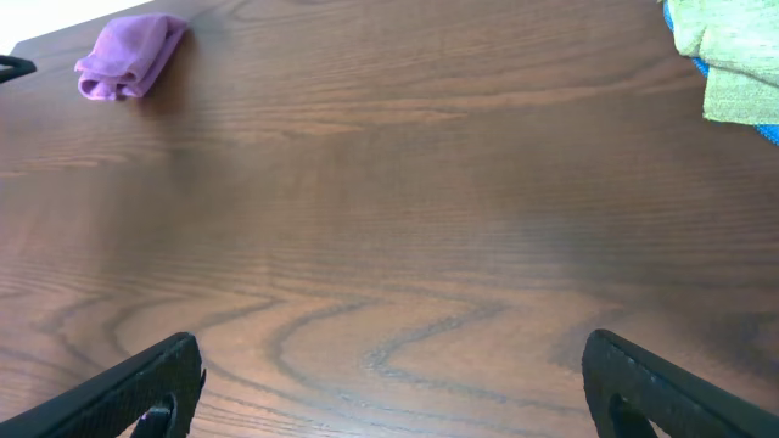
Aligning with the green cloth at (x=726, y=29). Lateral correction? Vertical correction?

right 24.5cm, up 7.7cm

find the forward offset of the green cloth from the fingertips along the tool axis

24.5cm

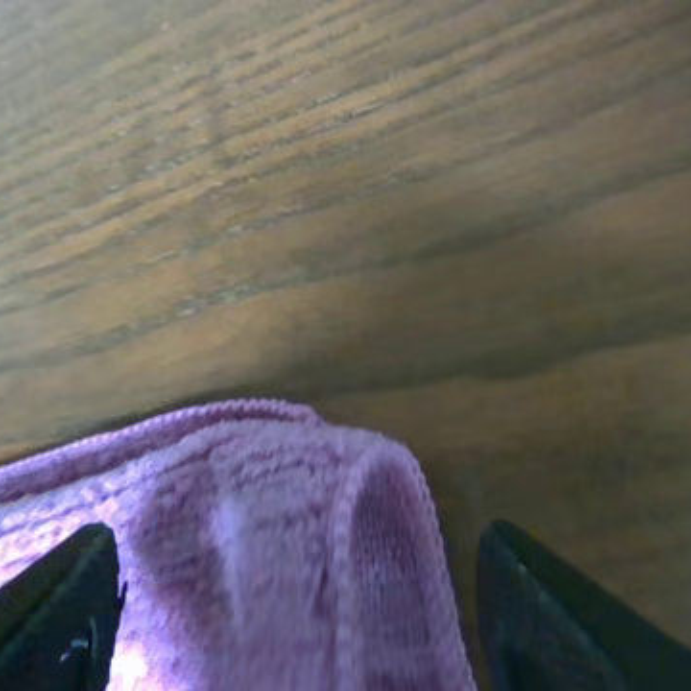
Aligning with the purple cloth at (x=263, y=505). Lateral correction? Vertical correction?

left 0.4cm, up 0.6cm

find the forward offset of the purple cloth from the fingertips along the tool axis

0.8cm

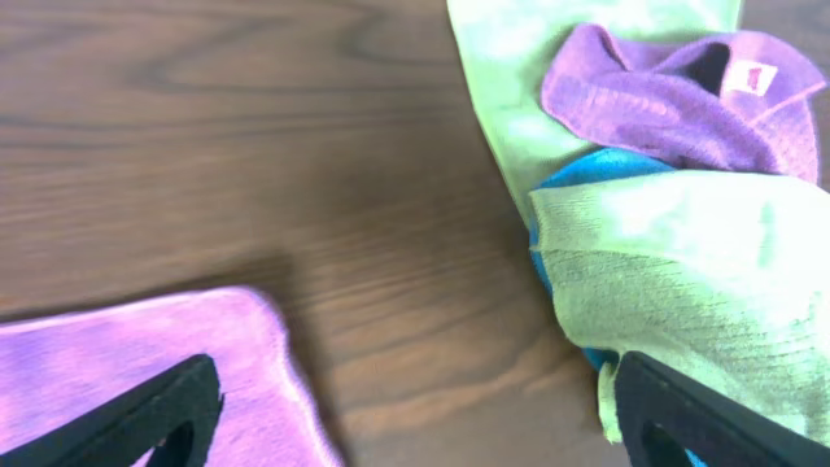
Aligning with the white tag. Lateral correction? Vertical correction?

right 25.0cm, up 4.8cm

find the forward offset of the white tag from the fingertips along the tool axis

25.9cm

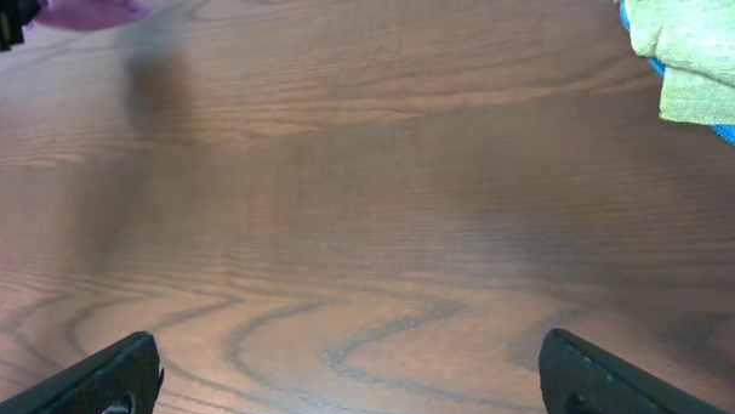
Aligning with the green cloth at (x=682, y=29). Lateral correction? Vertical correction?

right 24.3cm, up 7.7cm

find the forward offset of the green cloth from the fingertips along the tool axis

24.2cm

